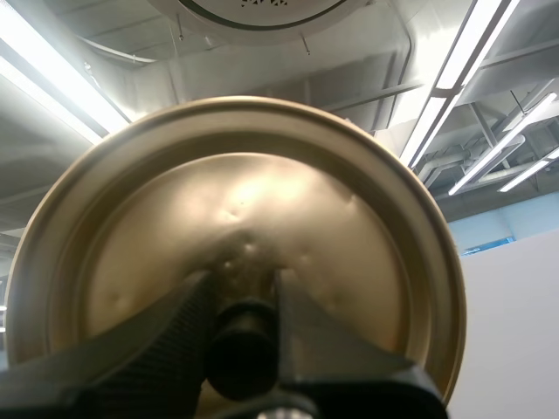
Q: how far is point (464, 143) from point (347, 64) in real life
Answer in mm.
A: 2526 millimeters
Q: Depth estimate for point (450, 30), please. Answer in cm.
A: 207.1 centimeters
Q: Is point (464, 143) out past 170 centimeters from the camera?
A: yes
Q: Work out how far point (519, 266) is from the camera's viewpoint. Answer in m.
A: 0.508 meters
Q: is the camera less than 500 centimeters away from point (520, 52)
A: yes
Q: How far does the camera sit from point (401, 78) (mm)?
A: 2365 millimeters
